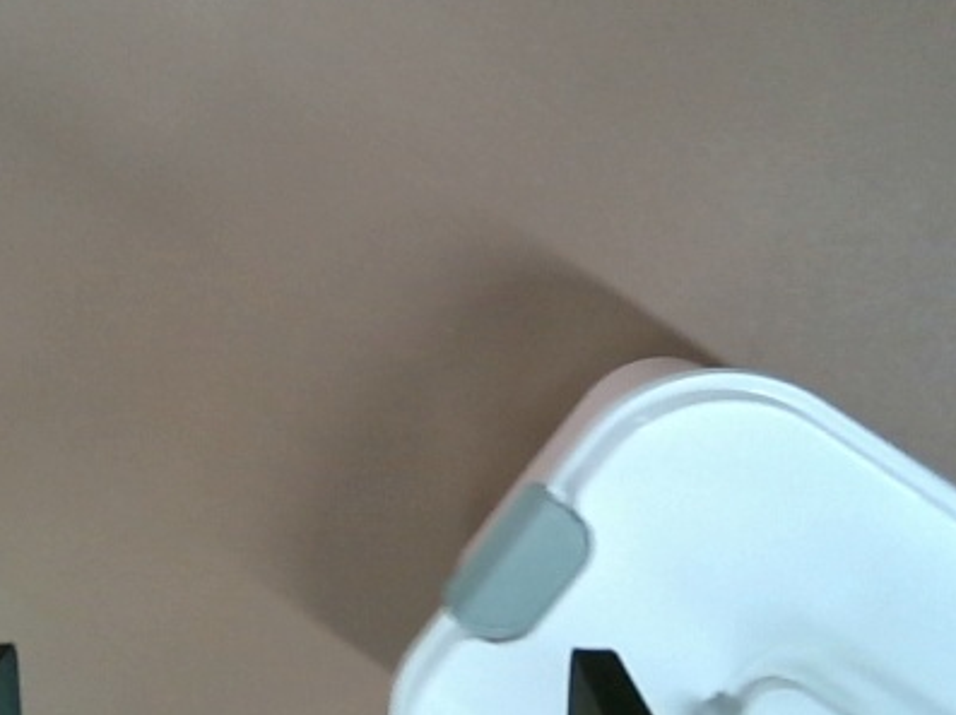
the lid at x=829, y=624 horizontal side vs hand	right
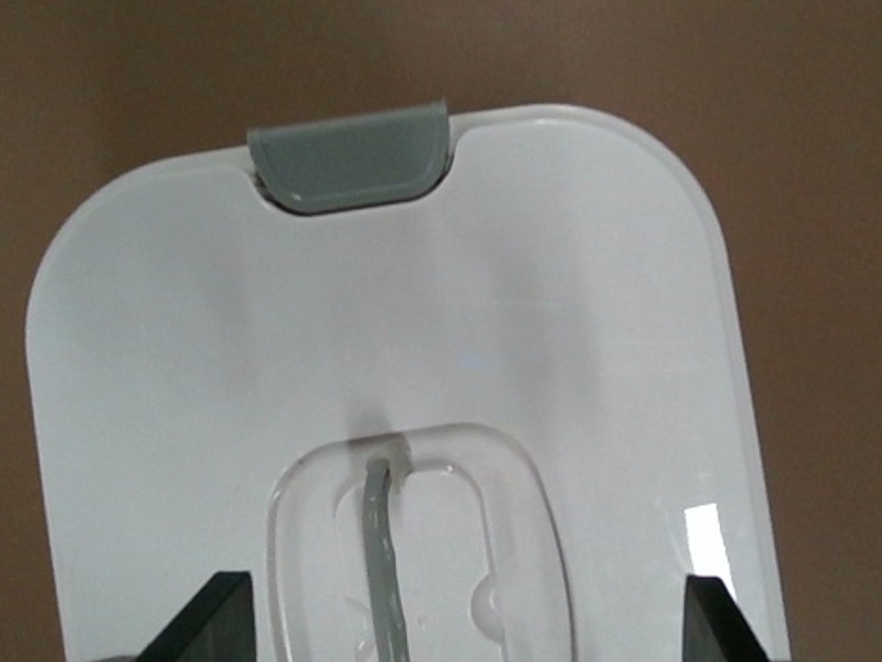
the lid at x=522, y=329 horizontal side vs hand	right
